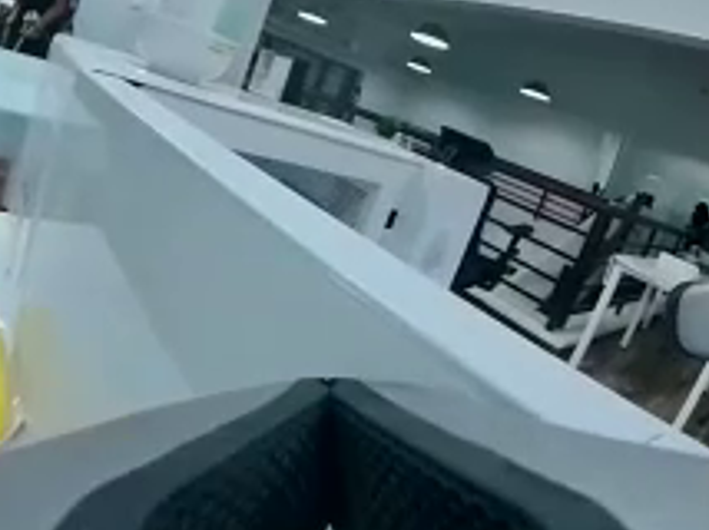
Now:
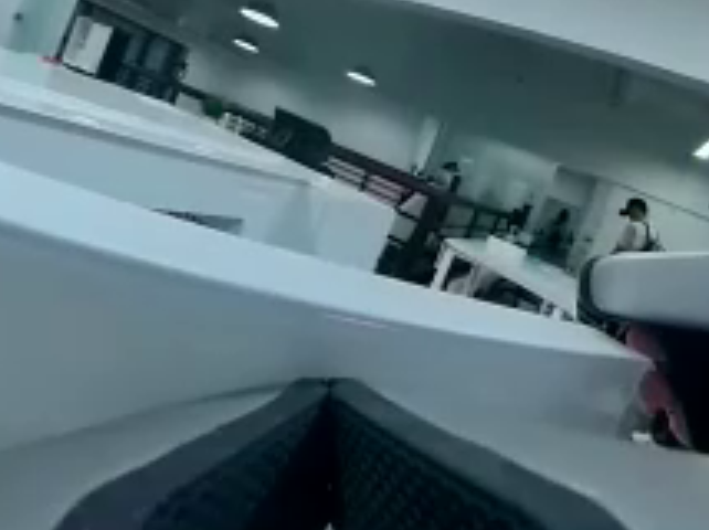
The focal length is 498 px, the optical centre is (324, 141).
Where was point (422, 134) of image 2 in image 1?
[603, 150]
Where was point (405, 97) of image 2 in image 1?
[583, 113]
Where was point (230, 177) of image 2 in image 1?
[374, 158]
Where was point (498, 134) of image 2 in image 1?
[684, 148]
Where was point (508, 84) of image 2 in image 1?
[684, 94]
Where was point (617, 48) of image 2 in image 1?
out of view
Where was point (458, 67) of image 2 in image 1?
[631, 80]
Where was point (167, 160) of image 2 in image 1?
[339, 146]
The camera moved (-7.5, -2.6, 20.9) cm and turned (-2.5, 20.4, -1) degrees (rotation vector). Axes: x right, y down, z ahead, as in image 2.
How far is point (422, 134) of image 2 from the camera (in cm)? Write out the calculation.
Same point in image 1: (603, 150)
Lens distortion: too large to triangulate
Depth ~ 442.5 cm
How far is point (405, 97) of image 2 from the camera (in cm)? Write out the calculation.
Same point in image 1: (583, 113)
Lens distortion: too large to triangulate
Depth ~ 457.2 cm
